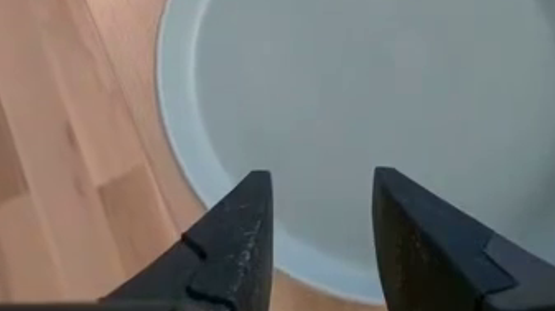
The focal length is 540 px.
the spot at (91,194) distance from viewpoint - 38.1 cm
depth to the spot at (397,199) - 8.9 cm
farther one between the spot at (290,255) and the spot at (499,257) - The spot at (290,255)
range to the spot at (247,196) - 9.1 cm
the spot at (236,50) / the spot at (499,257) distance - 16.6 cm
the spot at (236,50) depth - 22.0 cm
